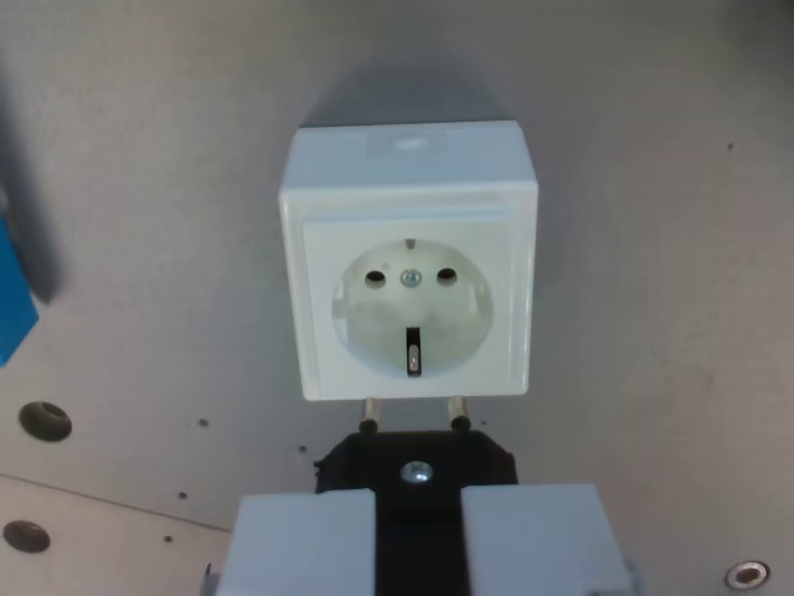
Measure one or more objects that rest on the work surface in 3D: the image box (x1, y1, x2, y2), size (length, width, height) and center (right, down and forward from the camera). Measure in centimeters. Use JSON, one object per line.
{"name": "white power socket", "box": [280, 122, 538, 401], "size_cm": [6.1, 5.9, 5.1], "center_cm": [0.4, -1.2, 20.6]}

